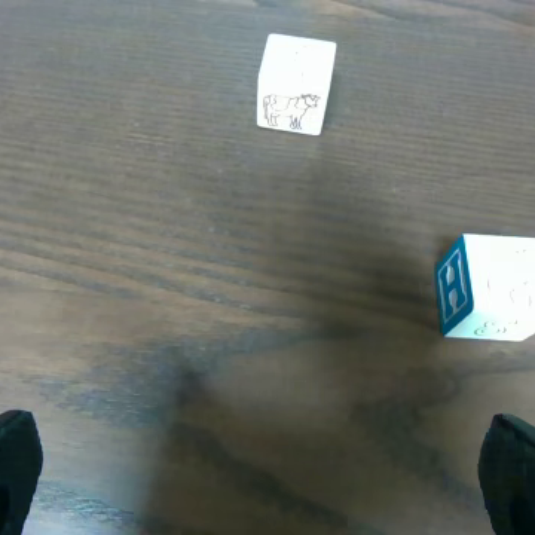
required lateral move for the cube at pixel (x=495, y=275): Right
gripper translation to the cow drawing: 1.1 cm to the right, then 4.3 cm up, then 15.3 cm forward
jaw tips to the cube at pixel (x=495, y=275) forward along the tool axis: 7.7 cm
